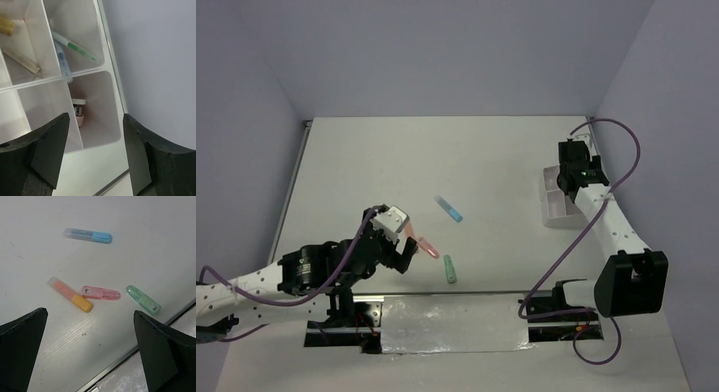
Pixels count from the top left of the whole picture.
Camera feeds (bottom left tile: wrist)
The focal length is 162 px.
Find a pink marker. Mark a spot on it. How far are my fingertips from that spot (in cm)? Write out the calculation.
Where the fingertips would meet: at (89, 312), depth ≈ 14.9 cm
Pink marker: at (101, 292), depth ≈ 36.0 cm
Forward = object depth - fingertip depth = 36.0 - 14.9 = 21.1 cm
Right of the fingertips ≈ 1.7 cm
Down from the fingertips ≈ -2.2 cm
Total distance = sqrt(forward^2 + right^2 + down^2) = sqrt(21.1^2 + 1.7^2 + (-2.2)^2) = 21.3 cm
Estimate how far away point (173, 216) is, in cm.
40.3
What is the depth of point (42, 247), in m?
0.41
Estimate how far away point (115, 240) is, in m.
0.40
